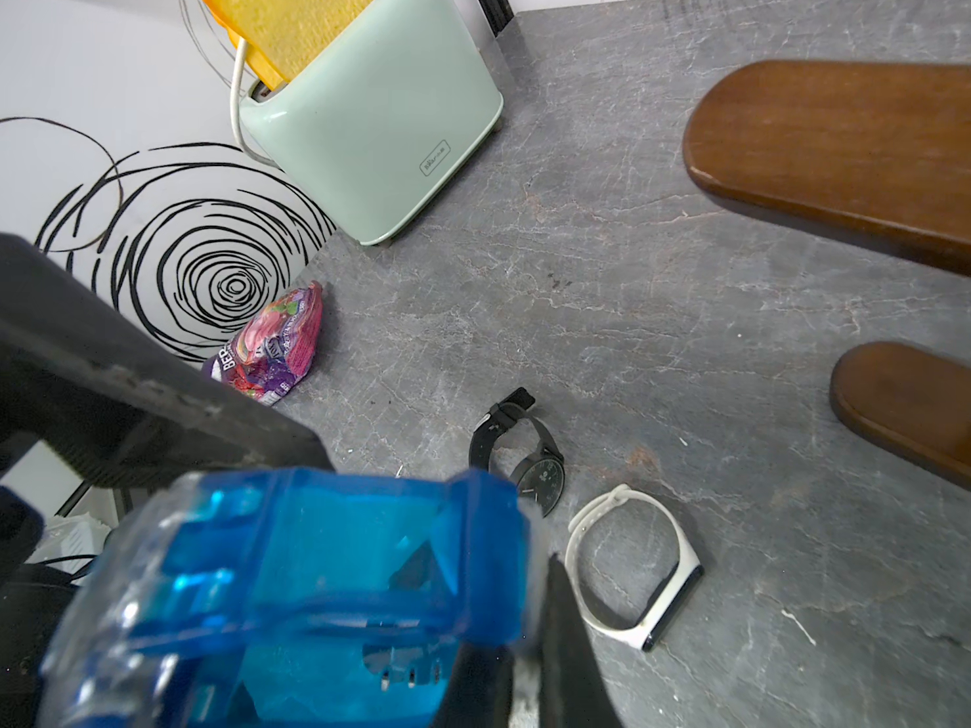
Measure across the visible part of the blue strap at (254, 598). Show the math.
True size ≈ 6.4 cm
Edges: (76, 598), (531, 598)
Size in pixels = 531 − 76 = 455 px
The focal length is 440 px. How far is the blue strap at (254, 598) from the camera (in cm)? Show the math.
Depth = focal length × true size ÷ size in pixels = 440 × 6.4 ÷ 455 = 6.2 cm
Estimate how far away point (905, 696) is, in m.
0.172
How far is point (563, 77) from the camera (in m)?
0.503
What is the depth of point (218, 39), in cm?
48.1
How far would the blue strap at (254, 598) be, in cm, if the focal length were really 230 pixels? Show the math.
Depth = focal length × true size ÷ size in pixels = 230 × 6.4 ÷ 455 = 3.2 cm
